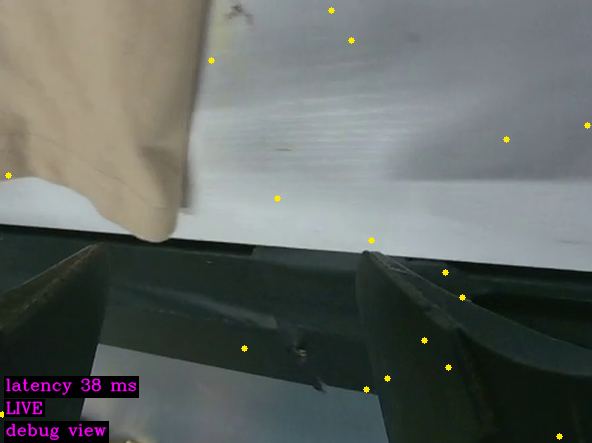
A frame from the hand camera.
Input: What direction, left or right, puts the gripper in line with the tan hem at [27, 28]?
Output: left
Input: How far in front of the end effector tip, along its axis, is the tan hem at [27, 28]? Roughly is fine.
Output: 66 millimeters
